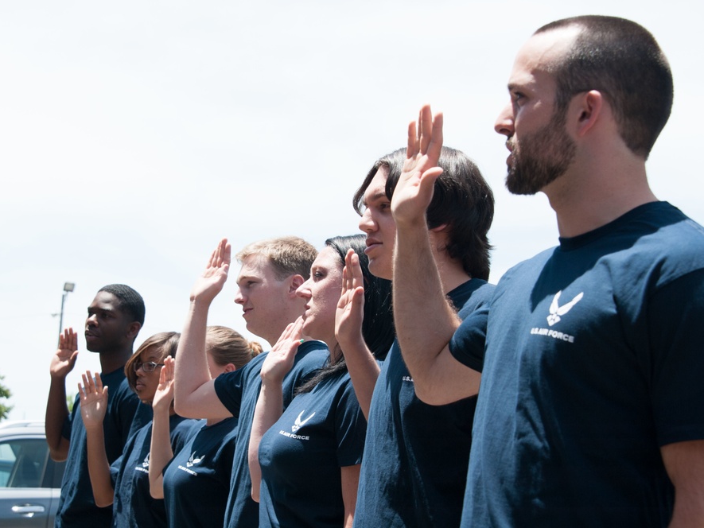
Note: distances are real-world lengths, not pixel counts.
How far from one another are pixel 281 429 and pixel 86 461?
3395 mm

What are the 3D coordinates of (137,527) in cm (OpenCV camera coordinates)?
(-126, 155, 561)

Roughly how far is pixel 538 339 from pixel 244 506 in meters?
2.46

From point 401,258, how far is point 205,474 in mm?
2566

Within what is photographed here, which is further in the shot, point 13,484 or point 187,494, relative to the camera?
point 13,484

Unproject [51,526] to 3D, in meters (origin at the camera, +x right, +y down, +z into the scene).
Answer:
(-2.64, 2.31, 8.40)

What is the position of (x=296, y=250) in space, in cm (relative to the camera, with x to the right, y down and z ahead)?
(-29, -7, 501)

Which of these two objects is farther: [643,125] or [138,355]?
[138,355]

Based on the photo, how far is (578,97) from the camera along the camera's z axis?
2.17 meters

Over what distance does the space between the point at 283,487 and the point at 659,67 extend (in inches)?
85.9

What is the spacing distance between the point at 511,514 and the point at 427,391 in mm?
632

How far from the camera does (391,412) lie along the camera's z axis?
2828 millimetres

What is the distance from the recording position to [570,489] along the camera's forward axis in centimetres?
194

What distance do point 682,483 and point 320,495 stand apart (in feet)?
6.42

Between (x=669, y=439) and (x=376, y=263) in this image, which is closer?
(x=669, y=439)

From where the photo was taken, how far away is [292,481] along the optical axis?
141 inches

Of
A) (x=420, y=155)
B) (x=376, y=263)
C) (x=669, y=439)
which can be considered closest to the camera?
(x=669, y=439)

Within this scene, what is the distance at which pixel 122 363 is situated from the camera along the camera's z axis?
23.7 ft

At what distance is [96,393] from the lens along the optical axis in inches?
263

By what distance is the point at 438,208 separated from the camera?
10.2 ft

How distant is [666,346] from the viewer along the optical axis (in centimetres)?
188

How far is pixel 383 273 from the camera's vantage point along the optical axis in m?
3.26

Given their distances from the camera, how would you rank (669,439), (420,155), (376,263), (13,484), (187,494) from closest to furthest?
(669,439) < (420,155) < (376,263) < (187,494) < (13,484)
